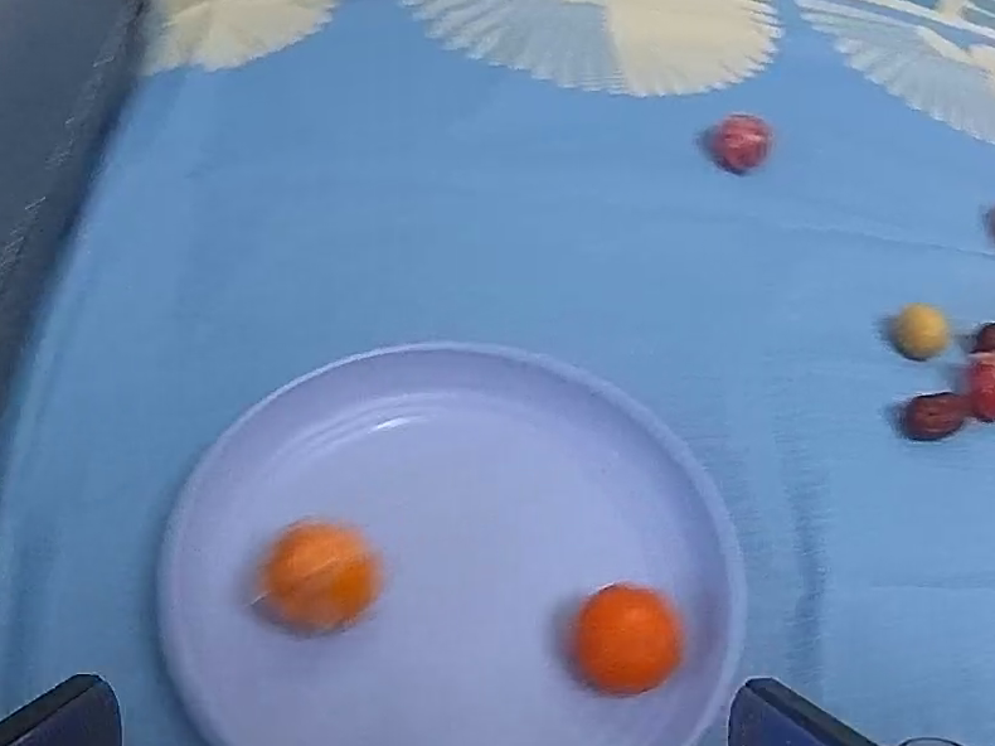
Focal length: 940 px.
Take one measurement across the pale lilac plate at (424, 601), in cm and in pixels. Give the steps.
Actual size ~ 19.5 cm
Edge pixels: (158, 601), (737, 601)
Apparent size = 737 - 158 = 579 px
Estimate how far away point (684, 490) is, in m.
0.337
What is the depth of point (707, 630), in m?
0.308
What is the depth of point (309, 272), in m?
0.425
